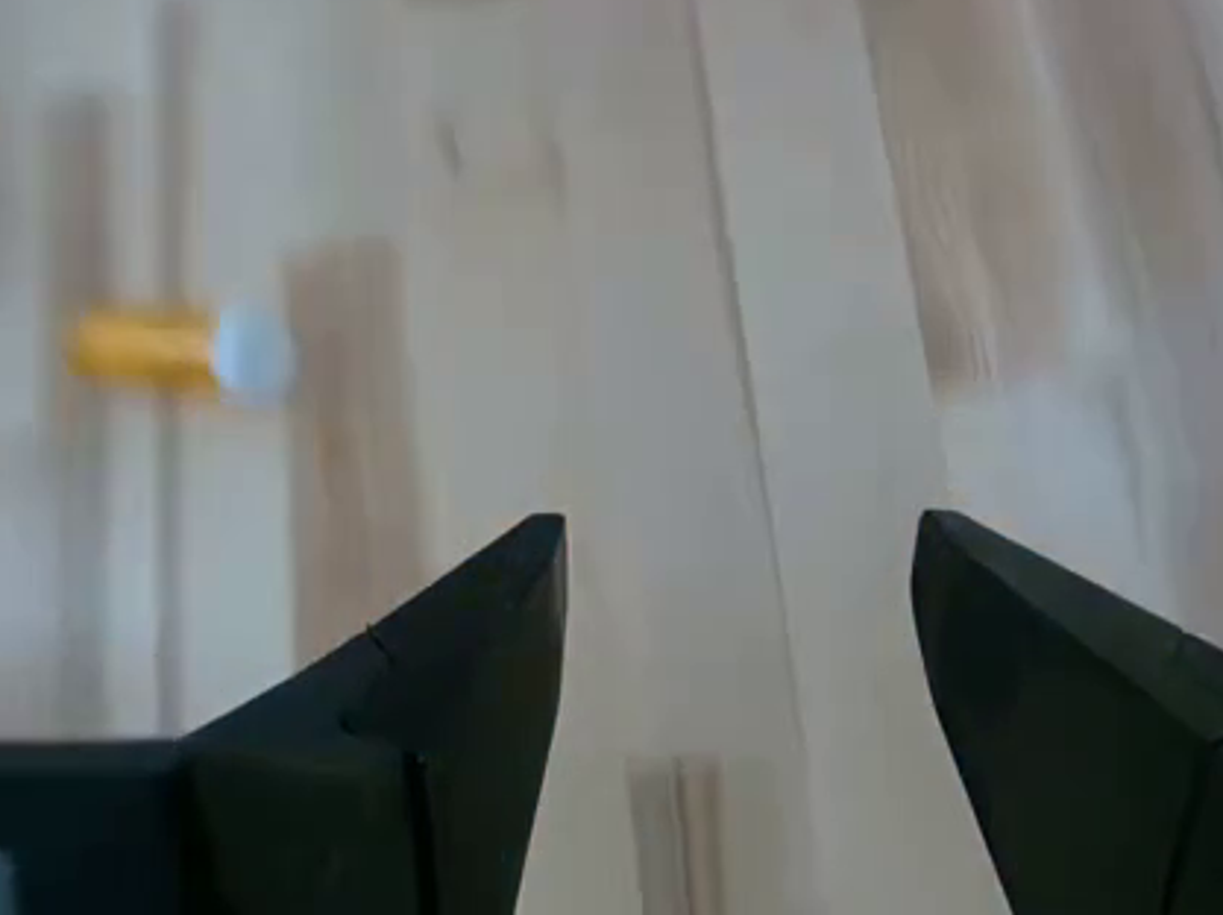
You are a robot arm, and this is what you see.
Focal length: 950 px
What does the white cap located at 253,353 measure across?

2.3 cm

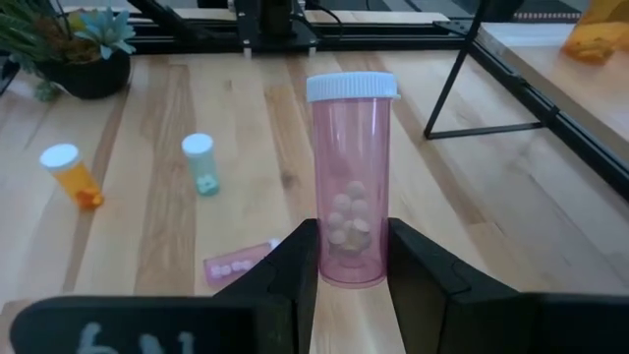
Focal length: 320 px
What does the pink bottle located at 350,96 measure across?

2.2 cm

